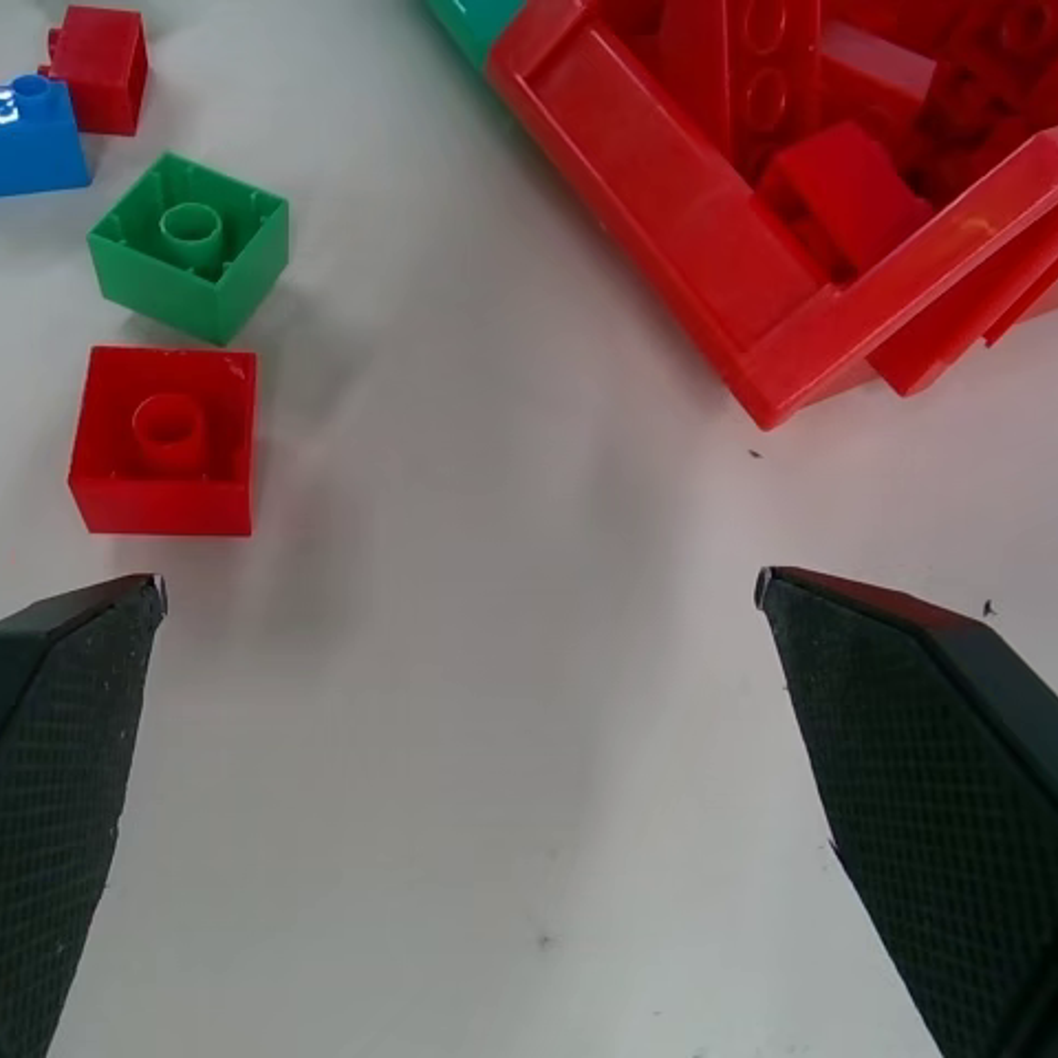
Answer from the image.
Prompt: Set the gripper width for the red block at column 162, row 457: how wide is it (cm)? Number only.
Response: 3.2

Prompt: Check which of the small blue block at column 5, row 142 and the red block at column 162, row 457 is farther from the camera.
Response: small blue block

